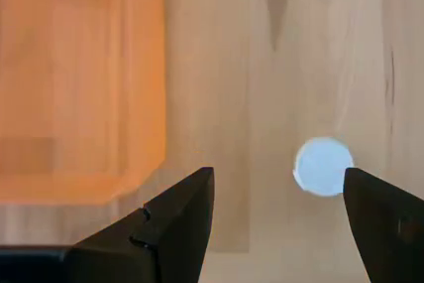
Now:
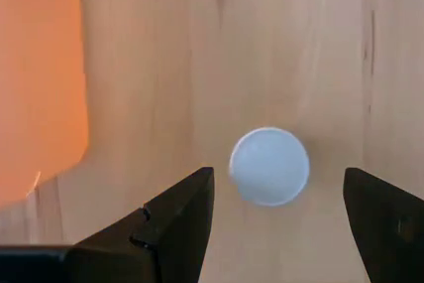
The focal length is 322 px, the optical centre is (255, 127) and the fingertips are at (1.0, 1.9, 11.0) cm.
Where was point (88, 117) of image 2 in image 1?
[166, 132]
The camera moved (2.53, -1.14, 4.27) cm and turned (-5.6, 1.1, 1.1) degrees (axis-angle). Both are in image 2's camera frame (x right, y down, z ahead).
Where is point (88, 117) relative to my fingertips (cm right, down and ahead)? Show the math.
Match in image 1: (166, 132)
Lens distortion: small
Without the rotation = (166, 132) rotated by (5.6, -1.1, -1.1) degrees = (159, 102)
Parallax in x = 159 - 88 = 71 px
Pixels from centre = 159 - 255 = -96 px
Depth = (focal length · move right - pixels from centre · move ahead) / parallax = (322 · 2.53 - (-96) · 4.27) / 71 = (814.66 - (-409.92)) / 71 = 1224.58 / 71 = 17.2 cm
Right of the camera = (x - centre x) · depth / focal length = (88 - 255) · 17.2 / 322 = -8.9 cm
Down from the camera = (y - centre y) · depth / focal length = (117 - 127) · 17.2 / 322 = -0.5 cm
Offset = (right, down, depth) - fingertips = (-8.9, -0.5, 17.2) - (1.0, 1.9, 11.0) = (-9.9, -2.4, 6.2) cm
Between the fingers? no
